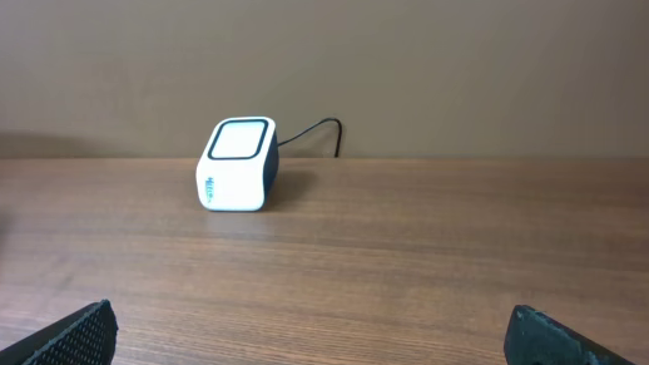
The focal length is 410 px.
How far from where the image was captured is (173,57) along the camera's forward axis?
62.3 centimetres

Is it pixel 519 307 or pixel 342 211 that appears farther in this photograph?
pixel 342 211

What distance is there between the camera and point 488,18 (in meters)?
0.518

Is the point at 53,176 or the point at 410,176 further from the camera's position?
the point at 53,176

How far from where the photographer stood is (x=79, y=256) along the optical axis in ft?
1.497

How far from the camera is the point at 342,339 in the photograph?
0.325 m

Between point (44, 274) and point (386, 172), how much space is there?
43.7 centimetres

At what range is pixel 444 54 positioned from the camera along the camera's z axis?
548mm

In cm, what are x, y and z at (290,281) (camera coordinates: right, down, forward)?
(-3.3, 9.5, 39.1)

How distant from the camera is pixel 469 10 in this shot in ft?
1.699

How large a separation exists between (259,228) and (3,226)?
1.191ft

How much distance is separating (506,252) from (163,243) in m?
0.369

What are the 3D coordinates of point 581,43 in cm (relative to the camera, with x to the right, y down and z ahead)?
(32.2, -17.4, 51.2)

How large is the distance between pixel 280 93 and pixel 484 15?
0.983 ft

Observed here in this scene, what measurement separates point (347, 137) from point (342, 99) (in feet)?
0.198

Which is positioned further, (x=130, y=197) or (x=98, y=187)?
(x=98, y=187)

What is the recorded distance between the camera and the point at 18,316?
0.375 metres

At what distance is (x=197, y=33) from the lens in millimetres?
597

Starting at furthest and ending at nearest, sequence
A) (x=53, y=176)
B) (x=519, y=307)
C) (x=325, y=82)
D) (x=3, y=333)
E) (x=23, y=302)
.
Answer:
1. (x=53, y=176)
2. (x=325, y=82)
3. (x=23, y=302)
4. (x=3, y=333)
5. (x=519, y=307)

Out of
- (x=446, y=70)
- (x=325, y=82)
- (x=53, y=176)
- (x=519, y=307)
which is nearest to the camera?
(x=519, y=307)

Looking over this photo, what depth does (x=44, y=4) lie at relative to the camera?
2.034 ft

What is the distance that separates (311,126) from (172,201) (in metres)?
0.235

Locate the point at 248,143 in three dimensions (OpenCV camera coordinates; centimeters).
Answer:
(-9.9, -5.1, 52.6)
